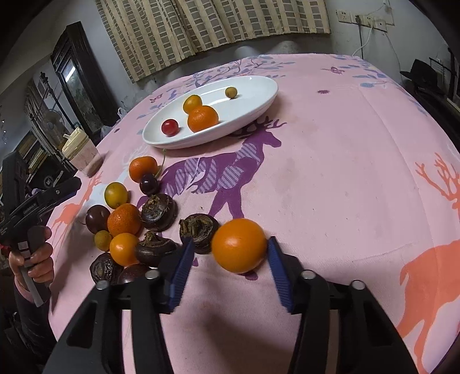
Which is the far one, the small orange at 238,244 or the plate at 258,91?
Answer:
plate
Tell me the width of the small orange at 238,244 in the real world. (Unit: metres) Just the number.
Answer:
0.037
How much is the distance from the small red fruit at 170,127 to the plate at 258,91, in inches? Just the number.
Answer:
6.9
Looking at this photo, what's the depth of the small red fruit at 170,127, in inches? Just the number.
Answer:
10.7
